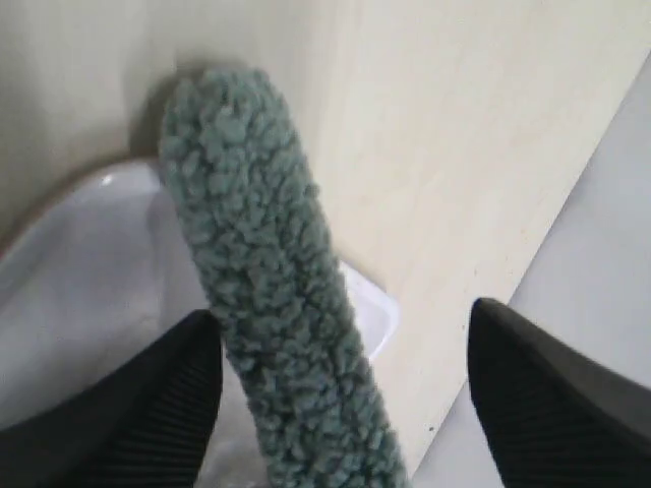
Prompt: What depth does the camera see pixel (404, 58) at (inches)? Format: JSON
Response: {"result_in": 6.3}

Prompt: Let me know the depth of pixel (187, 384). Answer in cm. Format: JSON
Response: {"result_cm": 9.3}

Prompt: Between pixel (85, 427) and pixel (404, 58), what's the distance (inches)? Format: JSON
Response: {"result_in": 5.3}

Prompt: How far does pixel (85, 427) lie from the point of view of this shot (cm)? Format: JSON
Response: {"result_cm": 6.7}

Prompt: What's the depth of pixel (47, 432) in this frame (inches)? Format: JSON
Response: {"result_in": 2.6}

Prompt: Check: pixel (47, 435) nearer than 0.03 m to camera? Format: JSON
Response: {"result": false}

